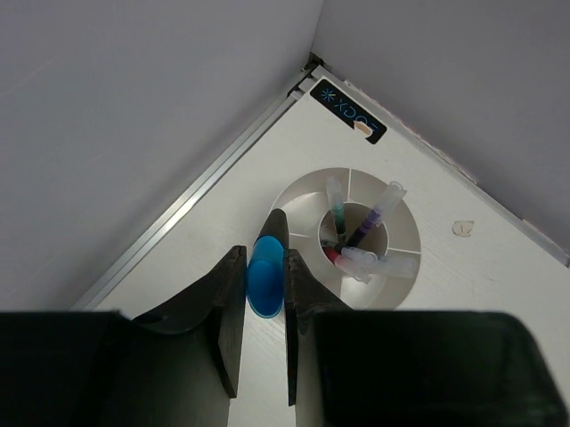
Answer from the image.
Find which of the spot at <411, 111> and the spot at <207, 295> lies farther from the camera.
The spot at <411, 111>.

How far from the camera would you say the spot at <255, 367> is, in inches?
~4.6 inches.

What distance separates the spot at <468, 107> from the camera, in inches?
~15.9 inches.

Estimate how far from the lens the spot at <209, 281> is. [inches]
~4.1 inches.

Tell me the distance from the viewpoint to the spot at <538, 51>. [inches]
~12.3 inches.

In this image, is the spot at <240, 413> over 6.2 inches away from the camera? Yes or no?
No.

